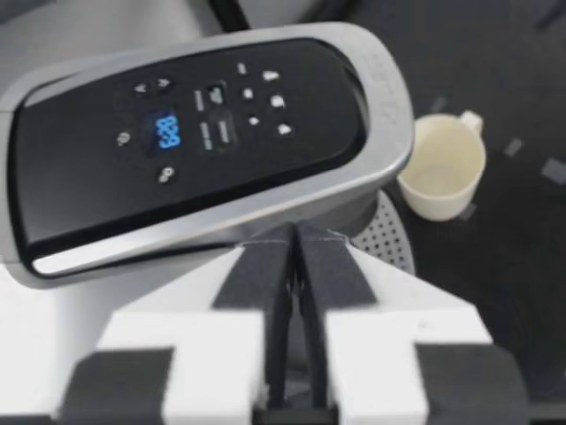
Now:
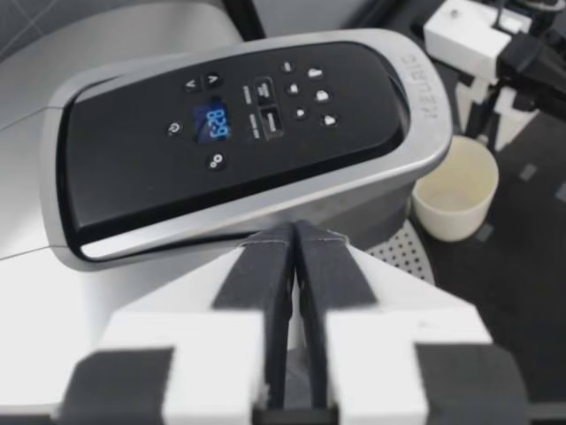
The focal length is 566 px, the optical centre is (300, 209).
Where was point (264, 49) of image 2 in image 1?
[218, 47]
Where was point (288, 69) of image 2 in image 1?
[243, 71]
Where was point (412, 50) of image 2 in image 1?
[374, 47]
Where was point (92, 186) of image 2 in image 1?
[42, 199]
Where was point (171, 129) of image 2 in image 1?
[119, 140]
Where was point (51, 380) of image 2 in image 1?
out of view
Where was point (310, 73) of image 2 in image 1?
[266, 76]
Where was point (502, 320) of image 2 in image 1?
[482, 300]
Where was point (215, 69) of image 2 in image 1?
[165, 71]
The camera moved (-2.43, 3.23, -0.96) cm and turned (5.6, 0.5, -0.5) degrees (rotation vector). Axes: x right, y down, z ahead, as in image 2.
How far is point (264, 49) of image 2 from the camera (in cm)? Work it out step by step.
Same point in image 1: (218, 47)
Lens distortion: small
With the camera's turn undone = (218, 47) rotated by (-5.6, -0.5, 0.5) degrees = (216, 105)
Parallax in y = 105 - 49 = 56 px
Pixels from centre = 105 - 209 = -104 px
Depth = (focal length * move down - pixels from centre * move ahead) / parallax = (566 * 3.23 - (-104) * (-0.96)) / 56 = (1828.18 - 99.84) / 56 = 1728.34 / 56 = 30.9 cm
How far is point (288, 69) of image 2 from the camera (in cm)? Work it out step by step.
Same point in image 1: (243, 71)
Lens distortion: small
With the camera's turn undone = (243, 71) rotated by (-5.6, -0.5, 0.5) degrees = (240, 128)
Parallax in y = 128 - 69 = 59 px
Pixels from centre = 128 - 209 = -81 px
Depth = (focal length * move down - pixels from centre * move ahead) / parallax = (566 * 3.23 - (-81) * (-0.96)) / 59 = (1828.18 - 77.76) / 59 = 1750.42 / 59 = 29.7 cm
